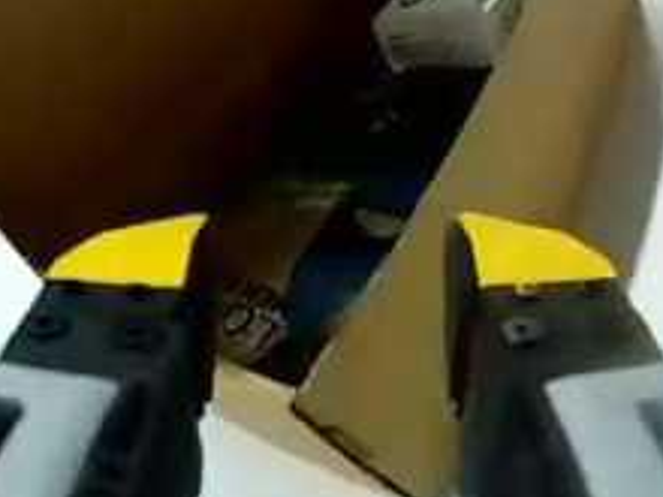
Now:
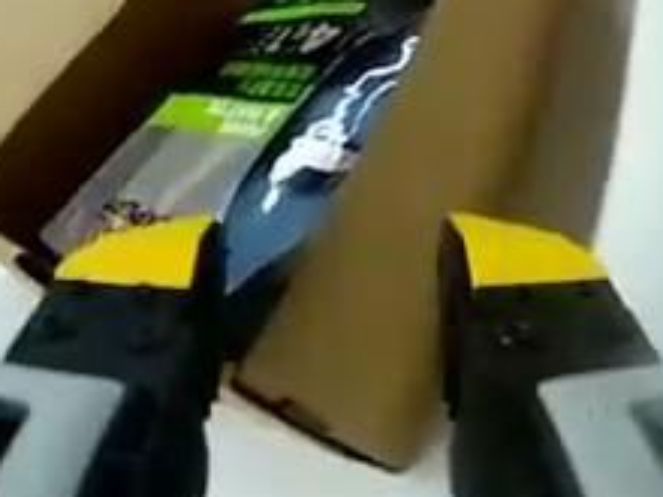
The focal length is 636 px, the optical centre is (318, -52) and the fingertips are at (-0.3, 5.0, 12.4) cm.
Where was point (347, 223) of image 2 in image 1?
[395, 276]
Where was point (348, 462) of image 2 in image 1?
[388, 496]
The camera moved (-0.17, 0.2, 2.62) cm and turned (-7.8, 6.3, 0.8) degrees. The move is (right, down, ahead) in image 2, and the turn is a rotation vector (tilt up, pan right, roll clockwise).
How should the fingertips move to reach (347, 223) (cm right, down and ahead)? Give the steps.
Same point in image 1: (395, 276)
Lens distortion: too large to triangulate
Depth ≈ 12.7 cm
Right of the camera ≈ 0.6 cm
Down from the camera ≈ 5.9 cm
Offset = (right, down, depth) - fingertips = (0.6, 5.9, 12.7) - (-0.3, 5.0, 12.4) = (0.9, 0.9, 0.3) cm
Would the fingertips close on that exact spot? yes
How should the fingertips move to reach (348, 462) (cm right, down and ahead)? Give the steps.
Same point in image 1: (388, 496)
Lens distortion: too large to triangulate
Depth ≈ 14.7 cm
Right of the camera ≈ 0.9 cm
Down from the camera ≈ 15.8 cm
Offset = (right, down, depth) - fingertips = (0.9, 15.8, 14.7) - (-0.3, 5.0, 12.4) = (1.2, 10.8, 2.3) cm
Would the fingertips close on that exact spot? no
